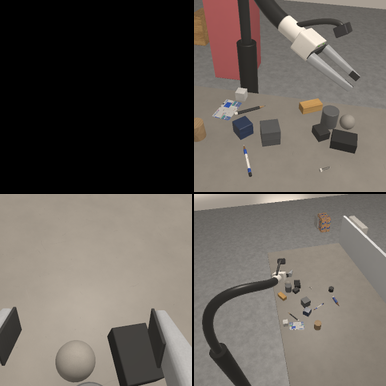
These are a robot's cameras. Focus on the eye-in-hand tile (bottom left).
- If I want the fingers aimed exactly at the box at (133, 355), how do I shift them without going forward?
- right 4.5 cm, down 10.6 cm
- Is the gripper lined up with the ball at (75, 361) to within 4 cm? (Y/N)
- N
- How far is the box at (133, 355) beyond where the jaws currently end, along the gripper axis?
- approximately 6.7 cm
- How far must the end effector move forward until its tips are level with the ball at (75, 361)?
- approximately 4.5 cm
